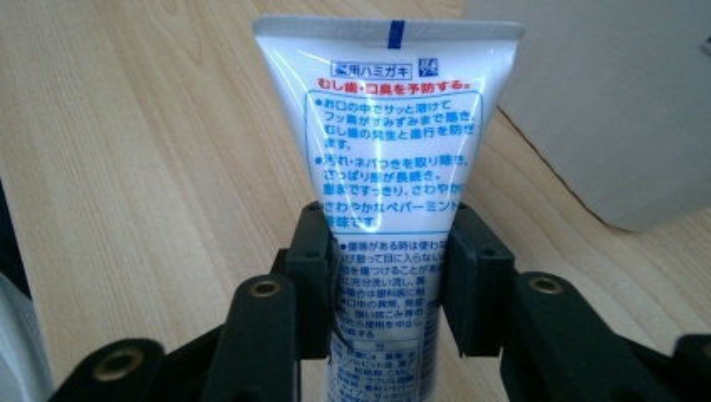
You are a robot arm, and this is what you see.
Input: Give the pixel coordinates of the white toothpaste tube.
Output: (386, 151)
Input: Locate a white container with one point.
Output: (606, 101)
